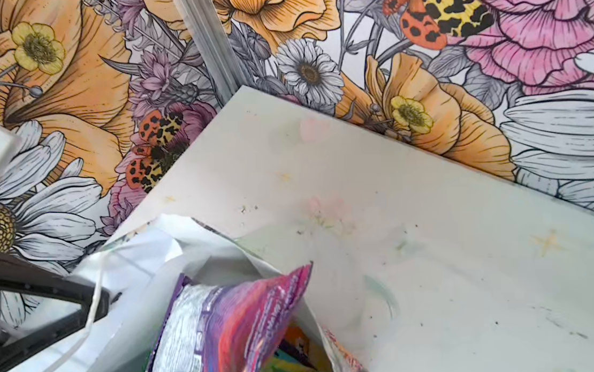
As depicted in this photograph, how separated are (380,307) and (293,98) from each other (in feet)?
1.228

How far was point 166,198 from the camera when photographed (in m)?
0.583

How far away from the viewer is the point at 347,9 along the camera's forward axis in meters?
0.431

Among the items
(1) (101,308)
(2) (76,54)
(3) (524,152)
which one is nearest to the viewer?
(1) (101,308)

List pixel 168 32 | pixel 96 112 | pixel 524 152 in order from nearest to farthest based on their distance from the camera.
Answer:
pixel 524 152 < pixel 96 112 < pixel 168 32

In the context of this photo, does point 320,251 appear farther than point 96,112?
No

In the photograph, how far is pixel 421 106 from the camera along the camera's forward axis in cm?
47.5

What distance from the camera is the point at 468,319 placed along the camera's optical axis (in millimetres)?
392

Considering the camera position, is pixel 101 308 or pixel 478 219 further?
pixel 478 219

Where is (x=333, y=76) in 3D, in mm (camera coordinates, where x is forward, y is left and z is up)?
(537, -51, 149)

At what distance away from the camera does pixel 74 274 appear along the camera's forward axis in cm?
21.3

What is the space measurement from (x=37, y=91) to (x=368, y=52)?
1.428ft

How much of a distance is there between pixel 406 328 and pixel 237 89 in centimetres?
49.4

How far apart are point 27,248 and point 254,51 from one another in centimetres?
46.2

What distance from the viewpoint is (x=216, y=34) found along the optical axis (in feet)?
2.025

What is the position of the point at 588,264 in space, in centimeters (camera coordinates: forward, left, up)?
(39.5, -29.8, -7.5)

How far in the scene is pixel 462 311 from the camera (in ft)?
1.304

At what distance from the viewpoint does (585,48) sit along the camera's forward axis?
1.039 feet

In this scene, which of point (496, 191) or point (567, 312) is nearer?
point (567, 312)

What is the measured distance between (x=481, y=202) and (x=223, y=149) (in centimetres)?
38.9

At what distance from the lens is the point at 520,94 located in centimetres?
38.1

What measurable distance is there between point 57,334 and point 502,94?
0.438m

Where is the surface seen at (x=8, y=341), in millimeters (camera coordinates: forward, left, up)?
(195, 168, -84)
